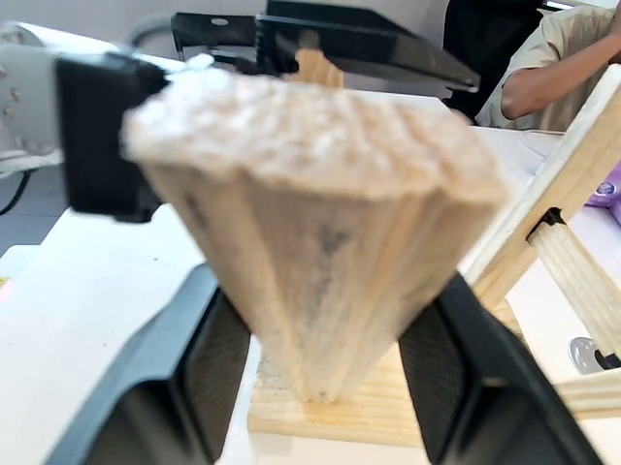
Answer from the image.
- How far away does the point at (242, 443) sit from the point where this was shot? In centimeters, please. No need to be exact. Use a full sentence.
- The camera sees the point at (242, 443) at a depth of 19 cm.
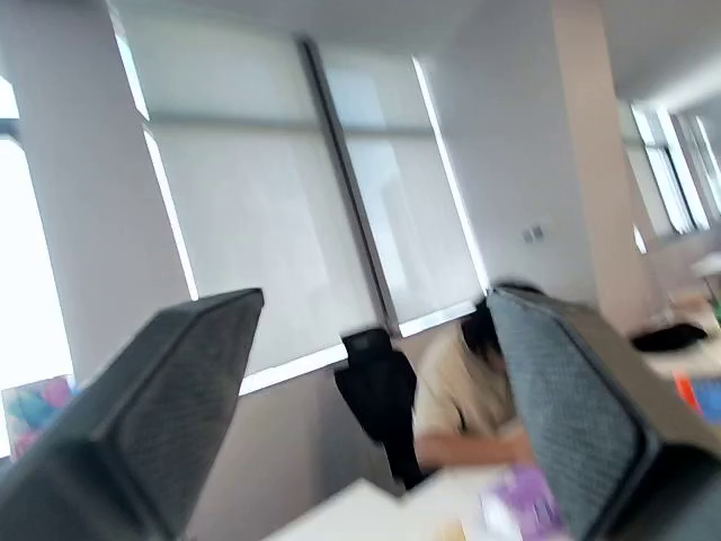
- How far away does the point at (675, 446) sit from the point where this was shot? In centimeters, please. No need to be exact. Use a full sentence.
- The camera sees the point at (675, 446) at a depth of 4 cm.
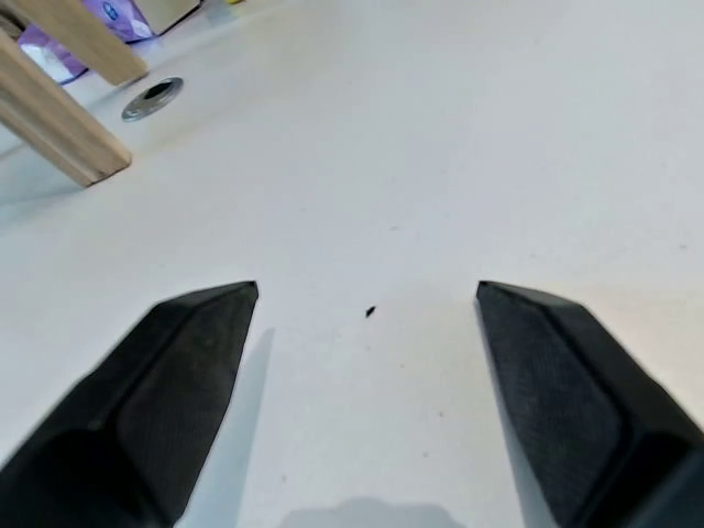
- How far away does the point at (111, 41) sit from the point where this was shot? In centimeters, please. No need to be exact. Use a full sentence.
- The camera sees the point at (111, 41) at a depth of 32 cm.
